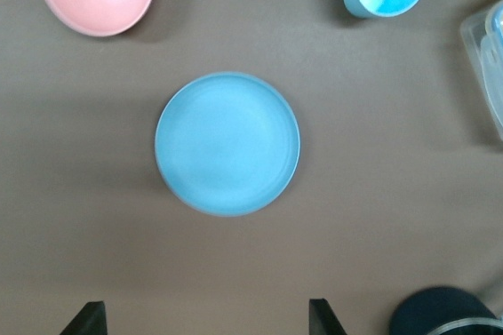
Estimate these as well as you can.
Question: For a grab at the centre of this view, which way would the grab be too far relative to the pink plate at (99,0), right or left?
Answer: right

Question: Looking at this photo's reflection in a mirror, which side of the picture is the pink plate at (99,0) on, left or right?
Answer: right

